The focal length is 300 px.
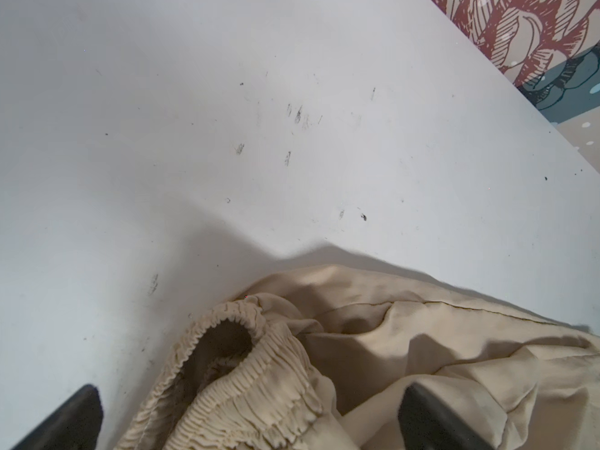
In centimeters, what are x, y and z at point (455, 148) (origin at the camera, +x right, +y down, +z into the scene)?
(15.9, -7.6, 35.6)

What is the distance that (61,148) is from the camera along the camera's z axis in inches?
6.27

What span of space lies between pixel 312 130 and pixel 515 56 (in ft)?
1.038

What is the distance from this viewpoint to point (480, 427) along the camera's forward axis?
0.908 feet

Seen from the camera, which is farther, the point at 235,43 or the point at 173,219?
the point at 235,43

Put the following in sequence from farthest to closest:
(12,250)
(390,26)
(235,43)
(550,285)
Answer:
(550,285) > (390,26) > (235,43) > (12,250)

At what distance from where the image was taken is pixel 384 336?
24.6cm

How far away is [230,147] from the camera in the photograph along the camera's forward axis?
218 mm

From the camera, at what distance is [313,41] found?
0.889 feet

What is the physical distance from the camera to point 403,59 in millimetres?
330

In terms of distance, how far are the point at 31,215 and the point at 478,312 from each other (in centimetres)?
36.4

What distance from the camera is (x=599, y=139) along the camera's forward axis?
496 millimetres

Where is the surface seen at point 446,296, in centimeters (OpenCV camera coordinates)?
(12.5, 5.9, 29.8)

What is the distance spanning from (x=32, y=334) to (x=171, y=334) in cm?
7.4

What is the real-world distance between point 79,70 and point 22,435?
195mm

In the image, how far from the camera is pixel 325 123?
267mm

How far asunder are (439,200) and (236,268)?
224 millimetres

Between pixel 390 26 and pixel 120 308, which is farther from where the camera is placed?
pixel 390 26

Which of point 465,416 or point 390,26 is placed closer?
point 465,416

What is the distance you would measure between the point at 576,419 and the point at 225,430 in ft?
1.214

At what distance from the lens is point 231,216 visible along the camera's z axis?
212mm

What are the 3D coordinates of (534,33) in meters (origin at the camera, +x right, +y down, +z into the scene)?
(0.257, -0.202, 0.394)

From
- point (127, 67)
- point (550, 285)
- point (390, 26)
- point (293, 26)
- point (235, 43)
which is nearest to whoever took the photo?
point (127, 67)
